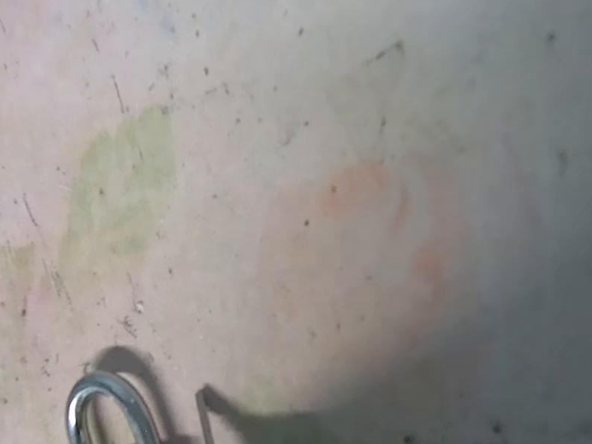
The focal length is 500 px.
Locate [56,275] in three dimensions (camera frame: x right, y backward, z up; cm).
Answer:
(-6.5, -12.8, -1.4)

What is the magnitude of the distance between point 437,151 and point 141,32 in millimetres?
68

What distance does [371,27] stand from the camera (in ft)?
0.300

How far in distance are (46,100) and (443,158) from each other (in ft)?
0.322

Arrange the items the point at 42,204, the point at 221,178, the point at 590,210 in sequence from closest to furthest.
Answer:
the point at 590,210 < the point at 221,178 < the point at 42,204

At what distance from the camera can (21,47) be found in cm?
12.9

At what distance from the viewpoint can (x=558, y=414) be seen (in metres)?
0.081

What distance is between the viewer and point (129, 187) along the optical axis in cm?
11.5

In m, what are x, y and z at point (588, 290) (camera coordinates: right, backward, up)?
(0.042, -0.080, -0.010)

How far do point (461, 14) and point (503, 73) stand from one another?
1.1cm

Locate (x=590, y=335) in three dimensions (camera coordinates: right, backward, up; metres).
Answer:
(0.042, -0.079, -0.016)

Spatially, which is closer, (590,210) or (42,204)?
(590,210)

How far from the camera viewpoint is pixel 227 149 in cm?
10.4

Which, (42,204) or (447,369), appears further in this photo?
(42,204)

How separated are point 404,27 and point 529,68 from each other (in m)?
0.020

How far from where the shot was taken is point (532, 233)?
8.2cm

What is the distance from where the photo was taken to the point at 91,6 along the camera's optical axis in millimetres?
118

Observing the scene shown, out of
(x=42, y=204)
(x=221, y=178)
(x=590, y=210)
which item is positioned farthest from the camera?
(x=42, y=204)

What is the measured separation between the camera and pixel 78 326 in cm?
12.5

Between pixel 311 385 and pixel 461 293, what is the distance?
32 millimetres

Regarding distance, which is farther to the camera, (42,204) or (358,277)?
(42,204)

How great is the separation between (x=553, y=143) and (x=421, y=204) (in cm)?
2.0

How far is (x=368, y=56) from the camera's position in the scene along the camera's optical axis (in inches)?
3.61
